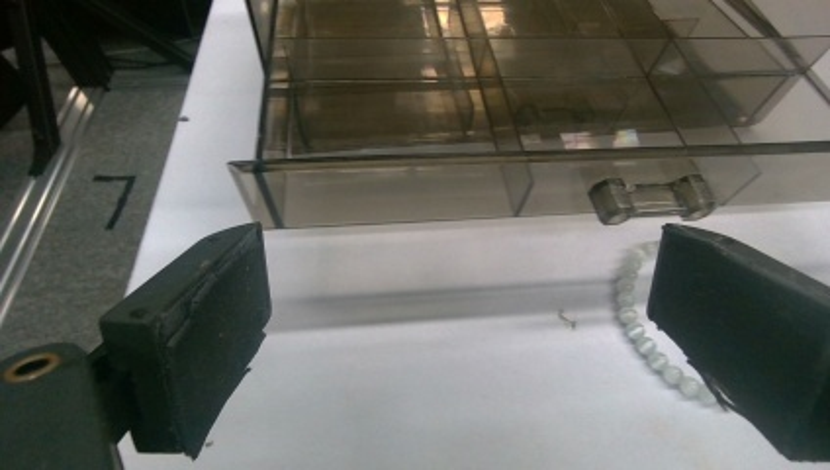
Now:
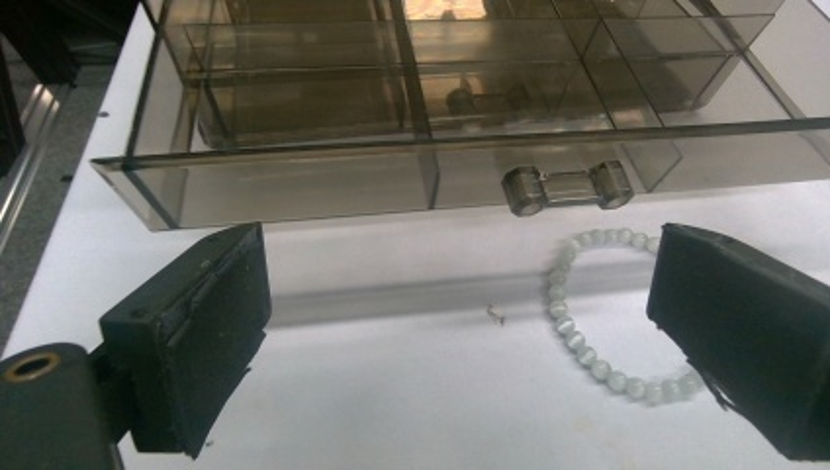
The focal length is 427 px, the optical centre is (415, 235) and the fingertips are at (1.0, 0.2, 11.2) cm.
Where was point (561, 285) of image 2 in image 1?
[629, 292]
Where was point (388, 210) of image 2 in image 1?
[474, 216]
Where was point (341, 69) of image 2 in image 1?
[417, 81]
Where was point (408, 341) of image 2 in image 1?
[484, 342]
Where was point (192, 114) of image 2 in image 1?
[285, 121]
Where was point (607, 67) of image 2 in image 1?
[675, 85]
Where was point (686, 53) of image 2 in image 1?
[742, 72]
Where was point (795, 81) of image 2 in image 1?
out of view
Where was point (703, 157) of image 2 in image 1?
[780, 173]
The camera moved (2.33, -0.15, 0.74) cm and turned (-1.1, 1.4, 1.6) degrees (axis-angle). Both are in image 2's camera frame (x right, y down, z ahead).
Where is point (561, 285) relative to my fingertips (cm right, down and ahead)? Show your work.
In image 1: (629, 292)
Lens distortion: small
With the camera's turn undone = (629, 292) rotated by (1.1, -1.4, -1.6) degrees = (617, 277)
Disparity in x = 617 - 561 = 56 px
Pixels from centre = 617 - 415 = 202 px
Depth = (focal length * move right - pixels from centre * move ahead) / disparity = (427 * 2.33 - 202 * 0.74) / 56 = (994.91 - 149.48) / 56 = 845.43 / 56 = 15.1 cm
Right of the camera = (x - centre x) * depth / focal length = (561 - 415) * 15.1 / 427 = 5.2 cm
Down from the camera = (y - centre y) * depth / focal length = (285 - 235) * 15.1 / 427 = 1.8 cm
Offset = (right, down, depth) - fingertips = (5.2, 1.8, 15.1) - (1.0, 0.2, 11.2) = (4.2, 1.6, 3.9) cm
Would the fingertips close on that exact spot? no
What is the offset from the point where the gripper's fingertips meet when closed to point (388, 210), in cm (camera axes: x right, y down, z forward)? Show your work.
In image 1: (474, 216)
Lens distortion: small
With the camera's turn undone = (474, 216) rotated by (1.1, -1.4, -1.6) degrees = (463, 206)
Disparity in x = 463 - 388 = 75 px
Pixels from centre = 463 - 415 = 48 px
Depth = (focal length * move right - pixels from centre * move ahead) / disparity = (427 * 2.33 - 48 * 0.74) / 75 = (994.91 - 35.52) / 75 = 959.39 / 75 = 12.8 cm
Right of the camera = (x - centre x) * depth / focal length = (388 - 415) * 12.8 / 427 = -0.8 cm
Down from the camera = (y - centre y) * depth / focal length = (210 - 235) * 12.8 / 427 = -0.7 cm
Offset = (right, down, depth) - fingertips = (-0.8, -0.7, 12.8) - (1.0, 0.2, 11.2) = (-1.8, -0.9, 1.6) cm
Would the fingertips close on that exact spot? no
